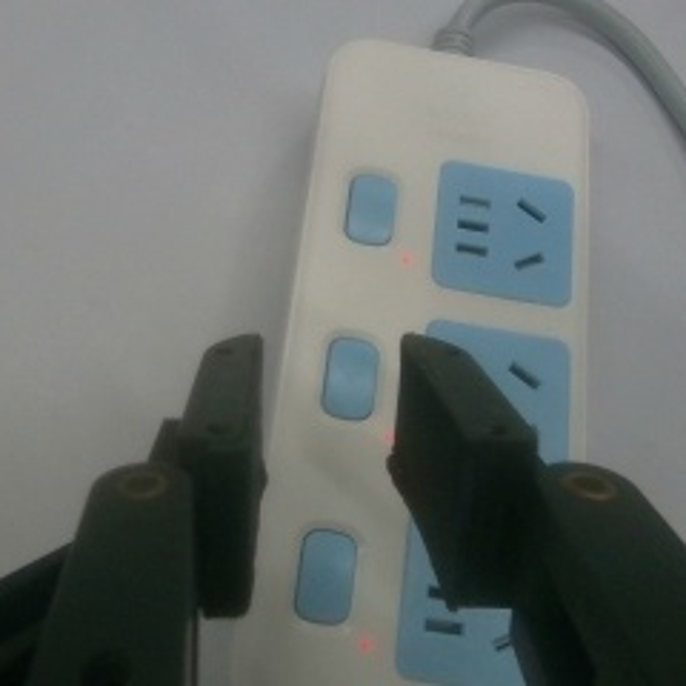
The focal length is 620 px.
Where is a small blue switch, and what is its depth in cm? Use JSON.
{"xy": [330, 547], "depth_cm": 13.1}
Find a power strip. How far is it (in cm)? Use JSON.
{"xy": [444, 250], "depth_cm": 15.0}
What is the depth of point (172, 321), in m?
0.172
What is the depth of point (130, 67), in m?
0.191
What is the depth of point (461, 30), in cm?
18.0
